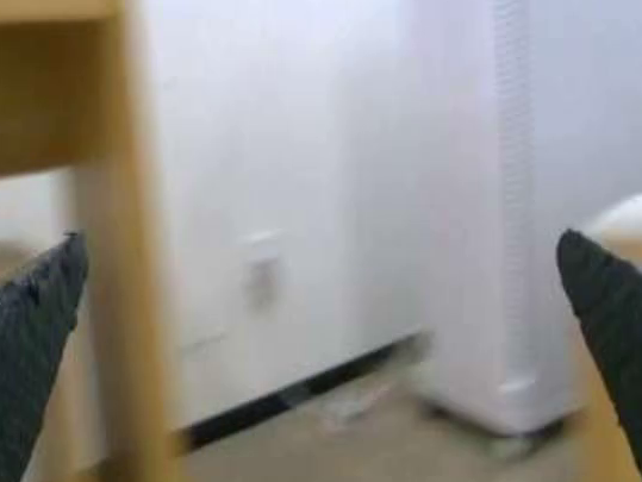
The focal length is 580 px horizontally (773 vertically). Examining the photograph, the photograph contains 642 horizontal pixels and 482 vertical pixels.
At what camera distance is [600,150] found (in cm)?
130.9

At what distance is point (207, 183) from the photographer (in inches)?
57.09

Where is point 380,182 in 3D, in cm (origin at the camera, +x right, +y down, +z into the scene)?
(17.4, -13.4, 179.2)

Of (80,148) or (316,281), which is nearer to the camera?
(80,148)

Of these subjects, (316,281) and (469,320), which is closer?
(469,320)

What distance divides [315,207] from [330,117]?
0.200m

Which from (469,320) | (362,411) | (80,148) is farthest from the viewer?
(362,411)

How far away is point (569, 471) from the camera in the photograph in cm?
121.5

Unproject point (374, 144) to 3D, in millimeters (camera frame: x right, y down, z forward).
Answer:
(154, -218, 1769)

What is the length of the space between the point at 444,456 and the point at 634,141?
691 mm

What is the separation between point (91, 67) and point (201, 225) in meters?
0.801

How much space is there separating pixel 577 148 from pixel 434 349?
0.461 m

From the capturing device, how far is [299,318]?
5.386 ft

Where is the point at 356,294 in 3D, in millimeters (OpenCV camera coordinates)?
(101, 122, 1768)

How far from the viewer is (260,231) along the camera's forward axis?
1.545 m

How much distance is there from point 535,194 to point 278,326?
722mm

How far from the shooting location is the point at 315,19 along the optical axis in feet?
5.326

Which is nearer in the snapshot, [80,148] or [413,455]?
[80,148]

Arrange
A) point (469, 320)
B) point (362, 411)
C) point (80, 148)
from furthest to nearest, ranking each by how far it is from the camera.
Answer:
1. point (362, 411)
2. point (469, 320)
3. point (80, 148)

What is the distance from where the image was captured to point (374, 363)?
183.0cm

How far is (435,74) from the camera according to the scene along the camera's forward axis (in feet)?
4.219

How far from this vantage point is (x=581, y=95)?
4.135 feet

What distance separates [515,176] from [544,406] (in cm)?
39.2
